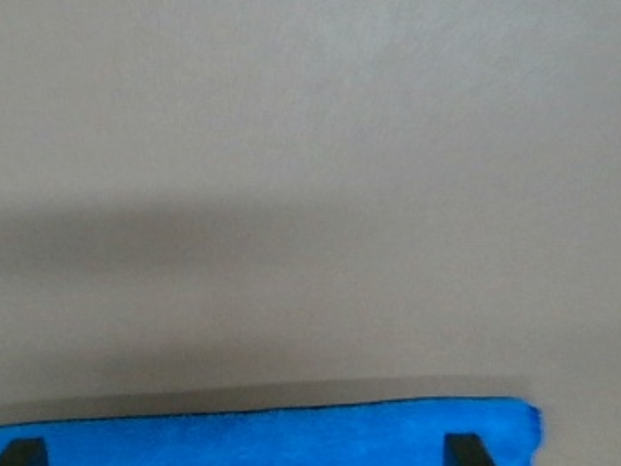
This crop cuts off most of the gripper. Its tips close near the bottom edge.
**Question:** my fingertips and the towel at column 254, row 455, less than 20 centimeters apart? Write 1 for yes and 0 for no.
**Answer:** 1

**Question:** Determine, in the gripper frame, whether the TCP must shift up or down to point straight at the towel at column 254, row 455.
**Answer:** down

